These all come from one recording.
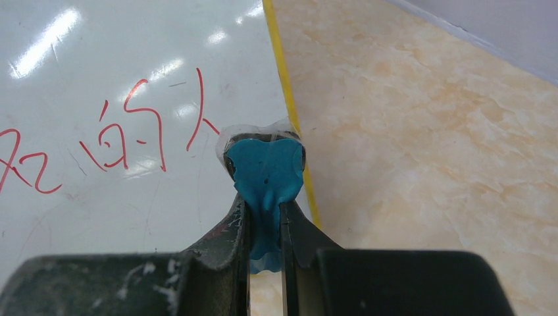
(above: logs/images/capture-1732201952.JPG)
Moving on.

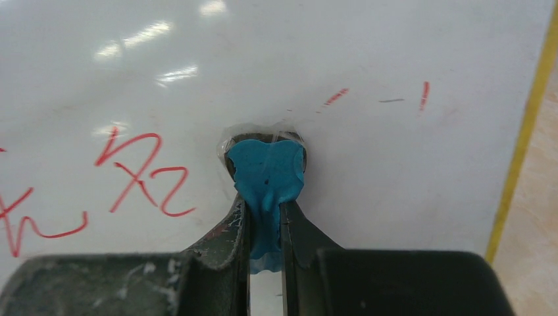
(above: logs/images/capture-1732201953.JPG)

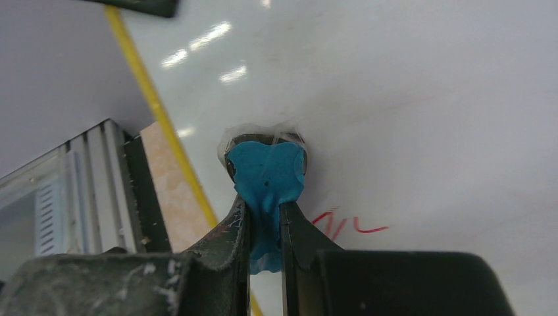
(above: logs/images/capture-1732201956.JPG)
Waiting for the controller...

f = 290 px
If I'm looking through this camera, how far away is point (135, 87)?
About 16.6 inches.

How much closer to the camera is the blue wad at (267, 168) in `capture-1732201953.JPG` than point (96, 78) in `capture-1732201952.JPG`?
2.4 inches.

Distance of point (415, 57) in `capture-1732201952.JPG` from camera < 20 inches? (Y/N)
Y.

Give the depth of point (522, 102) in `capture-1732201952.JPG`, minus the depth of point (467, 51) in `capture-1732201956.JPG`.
8.4 inches.

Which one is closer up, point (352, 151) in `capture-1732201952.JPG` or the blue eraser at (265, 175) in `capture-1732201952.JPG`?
The blue eraser at (265, 175) in `capture-1732201952.JPG`.

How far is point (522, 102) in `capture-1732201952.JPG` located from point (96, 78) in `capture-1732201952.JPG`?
About 16.9 inches.

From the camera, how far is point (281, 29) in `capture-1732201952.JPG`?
About 17.7 inches.

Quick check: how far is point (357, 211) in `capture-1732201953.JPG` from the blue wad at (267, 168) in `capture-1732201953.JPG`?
About 2.5 inches.

